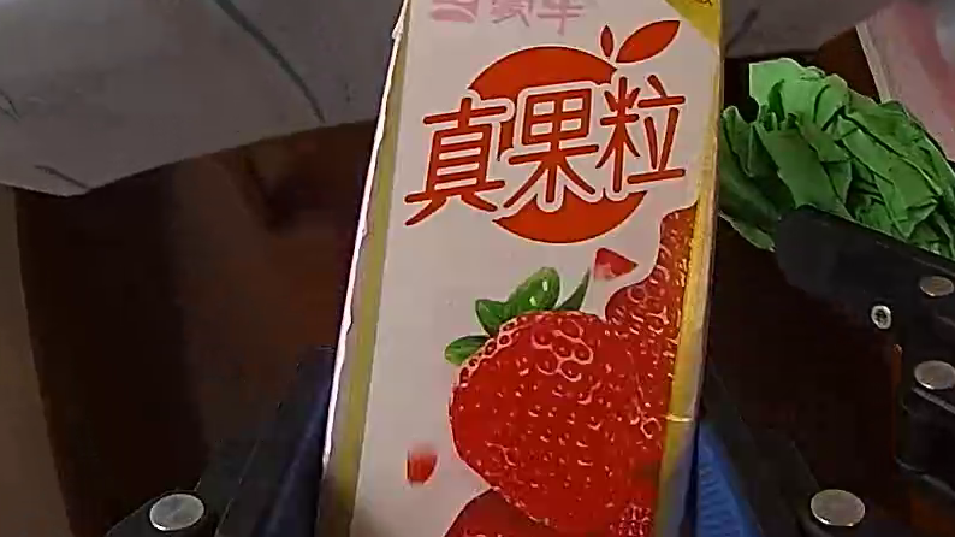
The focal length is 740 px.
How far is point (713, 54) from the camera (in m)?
0.10
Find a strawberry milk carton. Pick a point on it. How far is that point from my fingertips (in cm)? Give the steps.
Where the fingertips would meet: at (501, 382), depth ≈ 13.1 cm
Strawberry milk carton: at (506, 456), depth ≈ 8.9 cm
Ahead = object depth - fingertip depth = 8.9 - 13.1 = -4.2 cm
Right of the fingertips ≈ 0.1 cm
Down from the fingertips ≈ -0.1 cm
Straight-line distance = sqrt(ahead^2 + right^2 + down^2) = sqrt((-4.2)^2 + 0.1^2 + (-0.1)^2) = 4.2 cm
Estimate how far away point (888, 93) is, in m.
0.57
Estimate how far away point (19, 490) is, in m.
0.55
